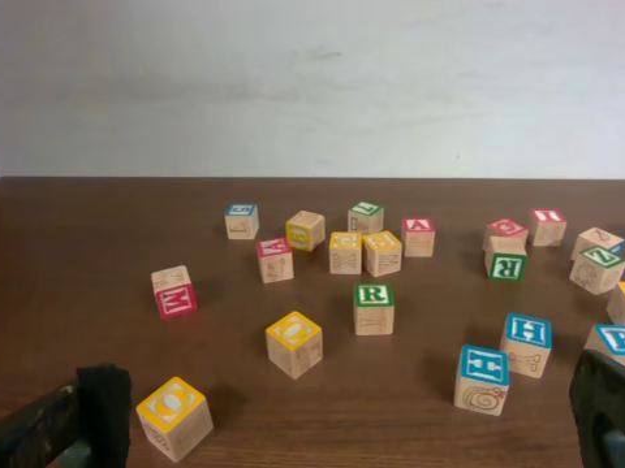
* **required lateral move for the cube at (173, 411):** Left.
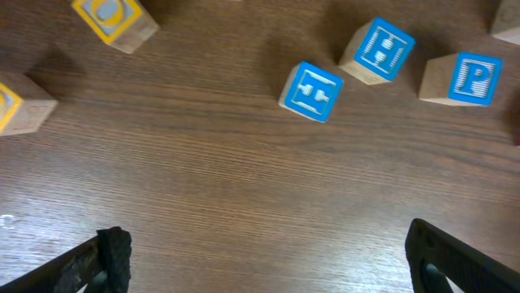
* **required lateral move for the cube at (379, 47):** Right.
